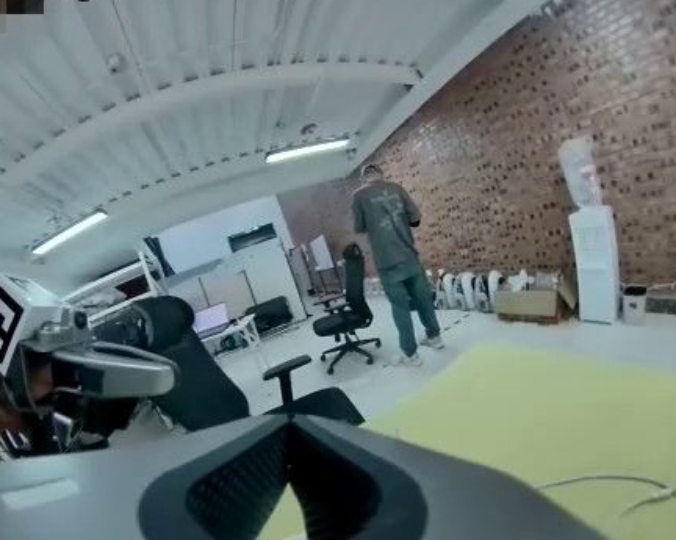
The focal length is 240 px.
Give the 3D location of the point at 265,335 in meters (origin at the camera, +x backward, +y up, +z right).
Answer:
(-4.058, -1.201, -1.314)

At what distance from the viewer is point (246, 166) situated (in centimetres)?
323.5

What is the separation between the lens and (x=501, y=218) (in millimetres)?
2274

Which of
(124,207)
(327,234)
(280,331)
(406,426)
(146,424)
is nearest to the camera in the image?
(406,426)

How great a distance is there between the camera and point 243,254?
4395 millimetres

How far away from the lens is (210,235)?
5.095 m

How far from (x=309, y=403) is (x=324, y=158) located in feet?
13.165

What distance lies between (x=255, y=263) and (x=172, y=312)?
3935 millimetres

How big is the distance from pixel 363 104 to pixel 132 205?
355.1 cm

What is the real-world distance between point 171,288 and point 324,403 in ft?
14.015

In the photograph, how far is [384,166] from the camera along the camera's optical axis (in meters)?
3.588

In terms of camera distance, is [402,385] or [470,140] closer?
[402,385]

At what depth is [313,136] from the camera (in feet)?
11.557

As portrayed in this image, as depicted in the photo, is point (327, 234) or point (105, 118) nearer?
point (105, 118)

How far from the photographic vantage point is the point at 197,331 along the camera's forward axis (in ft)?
6.554

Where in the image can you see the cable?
[664,496]

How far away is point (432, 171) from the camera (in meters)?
2.859

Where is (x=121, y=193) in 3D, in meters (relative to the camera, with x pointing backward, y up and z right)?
(-2.335, 1.143, -2.833)
